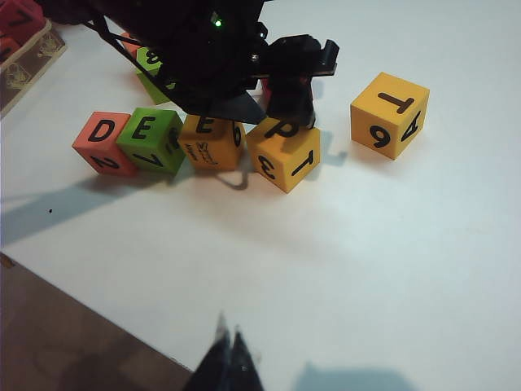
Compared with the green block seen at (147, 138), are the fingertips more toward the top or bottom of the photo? The fingertips are closer to the bottom edge than the green block seen at (147, 138).
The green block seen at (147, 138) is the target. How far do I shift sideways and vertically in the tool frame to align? Move 11.6 centimetres left and 6.7 centimetres down.
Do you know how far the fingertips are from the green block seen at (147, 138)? The gap is 31.6 centimetres.
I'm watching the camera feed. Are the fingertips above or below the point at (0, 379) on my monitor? In the frame, the fingertips are above the point at (0, 379).
